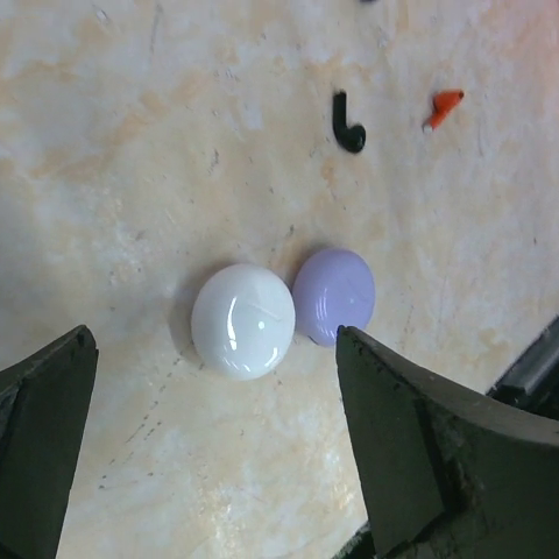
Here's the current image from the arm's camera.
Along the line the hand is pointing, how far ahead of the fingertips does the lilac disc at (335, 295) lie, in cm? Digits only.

5.3

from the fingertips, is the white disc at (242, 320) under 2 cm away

no

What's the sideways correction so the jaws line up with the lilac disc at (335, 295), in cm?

5.6 right

